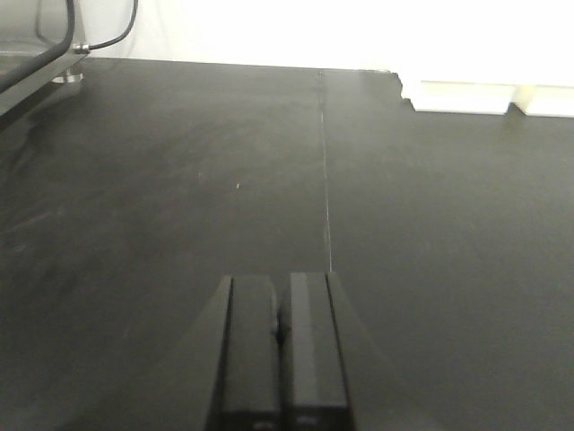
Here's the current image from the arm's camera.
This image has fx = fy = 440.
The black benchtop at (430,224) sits 0.412 meters from the camera.
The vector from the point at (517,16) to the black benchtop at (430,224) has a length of 0.545 meters.
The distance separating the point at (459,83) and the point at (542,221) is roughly 0.254 meters.
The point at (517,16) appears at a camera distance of 0.754 meters.
